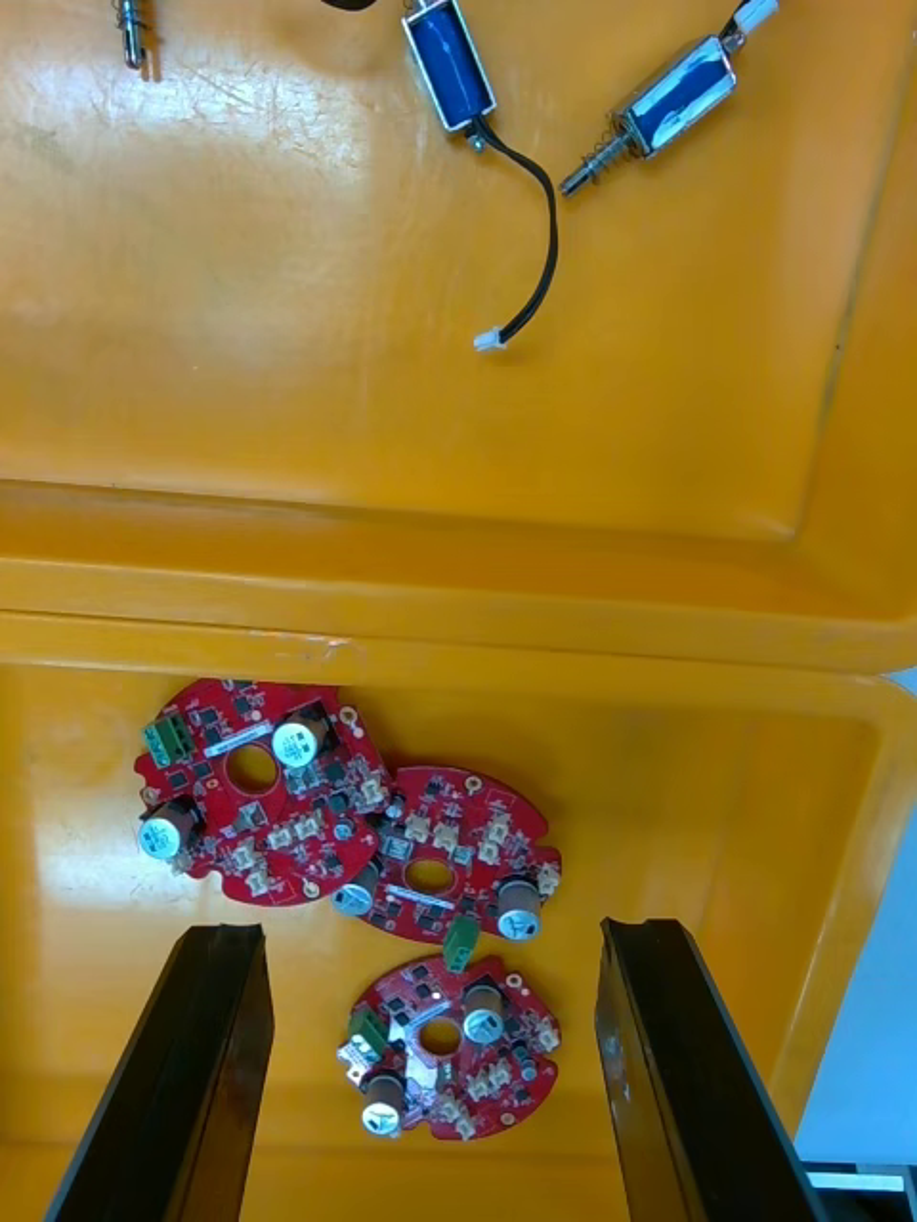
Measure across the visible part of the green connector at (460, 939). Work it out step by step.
True size ≈ 2.1 cm
Opposite edges: (450, 970), (468, 918)
Apparent size = √((468 − 450)² + (970 − 918)²) = 55 px
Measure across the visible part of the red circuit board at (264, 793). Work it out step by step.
True size ≈ 9.1 cm
Opposite edges: (144, 784), (386, 804)
Apparent size = √((386 − 144)² + (804 − 784)²) = 243 px
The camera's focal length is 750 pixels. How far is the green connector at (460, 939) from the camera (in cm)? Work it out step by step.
Distance from the camera = focal length × true size ÷ apparent size = 750 × 2.1 ÷ 55 = 28.6 cm
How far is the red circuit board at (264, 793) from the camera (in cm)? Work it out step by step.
Distance from the camera = focal length × true size ÷ apparent size = 750 × 9.1 ÷ 243 = 28.1 cm
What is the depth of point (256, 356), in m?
0.24
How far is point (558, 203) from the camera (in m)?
0.23
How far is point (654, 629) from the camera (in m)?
0.20
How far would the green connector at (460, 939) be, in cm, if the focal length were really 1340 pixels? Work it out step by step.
Distance from the camera = focal length × true size ÷ apparent size = 1340 × 2.1 ÷ 55 = 51.2 cm
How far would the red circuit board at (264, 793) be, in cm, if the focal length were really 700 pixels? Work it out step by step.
Distance from the camera = focal length × true size ÷ apparent size = 700 × 9.1 ÷ 243 = 26.2 cm
